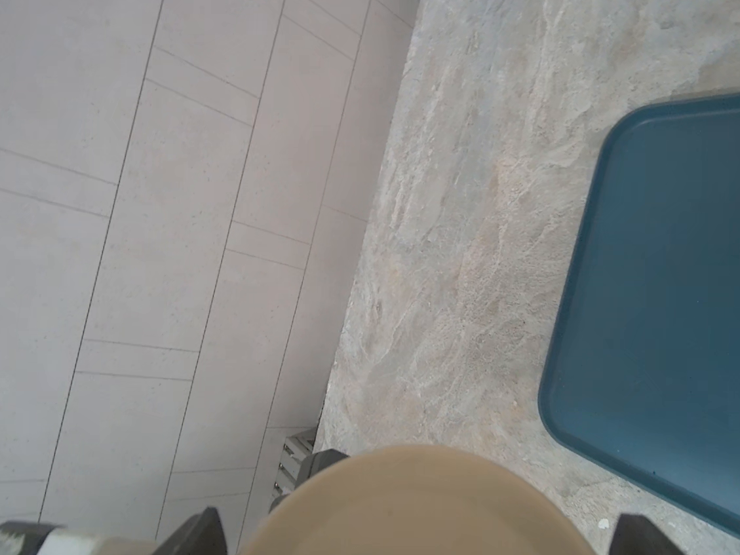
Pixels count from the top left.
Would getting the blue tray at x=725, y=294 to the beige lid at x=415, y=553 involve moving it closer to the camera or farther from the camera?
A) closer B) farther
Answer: A)
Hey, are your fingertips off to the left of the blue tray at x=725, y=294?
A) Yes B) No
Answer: A)
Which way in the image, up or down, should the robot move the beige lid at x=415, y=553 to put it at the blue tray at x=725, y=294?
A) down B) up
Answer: B)
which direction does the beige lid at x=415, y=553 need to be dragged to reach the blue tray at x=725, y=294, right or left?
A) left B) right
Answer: B)
